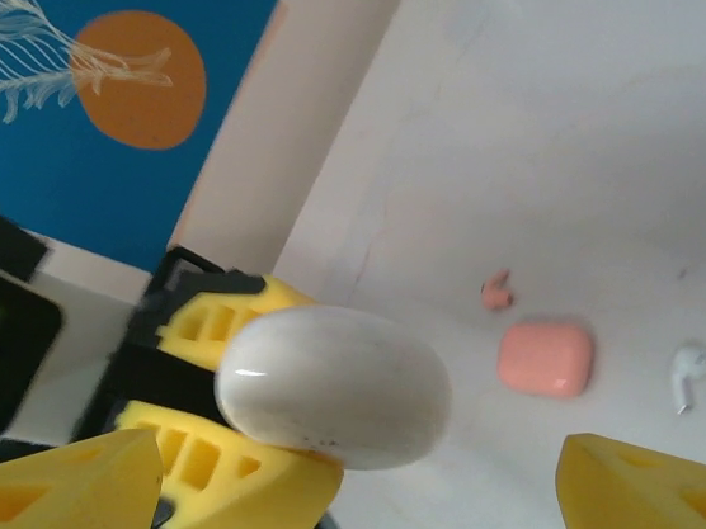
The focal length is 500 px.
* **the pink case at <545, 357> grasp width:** 5.6 cm.
